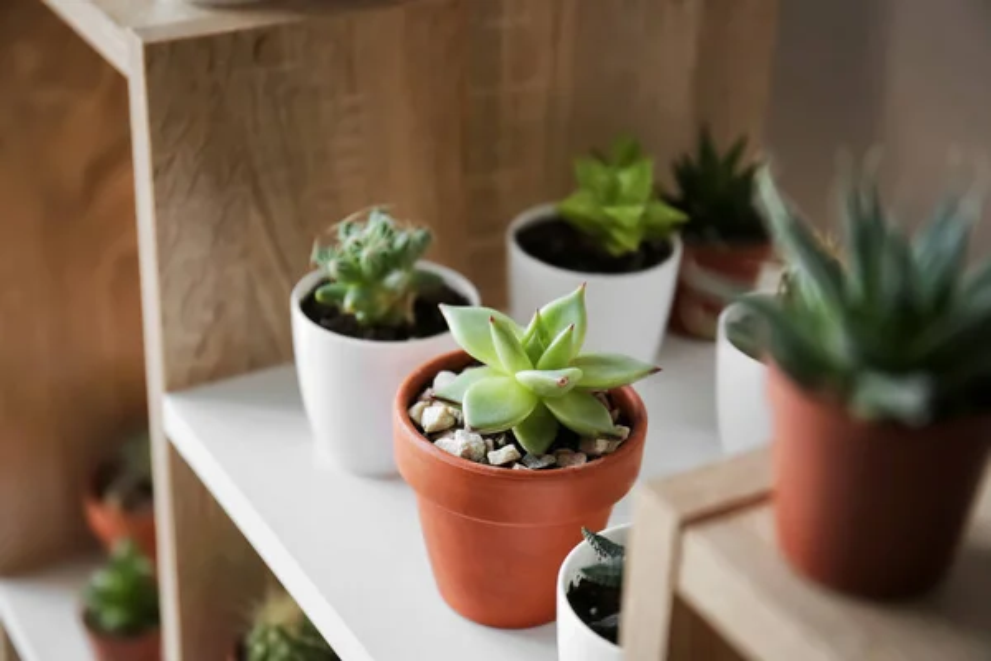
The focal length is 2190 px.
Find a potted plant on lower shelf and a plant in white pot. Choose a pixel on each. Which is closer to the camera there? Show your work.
Potted plant on lower shelf: pixel (517, 453), depth ≈ 73.9 cm
Plant in white pot: pixel (367, 334), depth ≈ 83.1 cm
Depths: 73.9 < 83.1
Closer: potted plant on lower shelf
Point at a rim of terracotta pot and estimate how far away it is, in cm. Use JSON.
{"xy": [516, 476], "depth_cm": 72.6}
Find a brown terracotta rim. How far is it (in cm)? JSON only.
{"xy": [504, 473], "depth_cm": 72.5}
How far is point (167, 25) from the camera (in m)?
0.819
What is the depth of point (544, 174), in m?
0.941
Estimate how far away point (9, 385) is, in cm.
107.8
